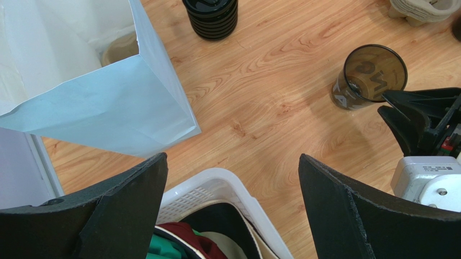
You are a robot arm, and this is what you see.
In order to align with the white basket @ (215,184), should the arm translate left or right?
left
whats the distance gripper tips -> the paper bag @ (114,107)
Use centimeters. Leave out the unit.
12.5
How far does the TCP still need to travel forward to reach the level of the white basket @ (215,184) (centimeters)? Leave out the unit.
6.9
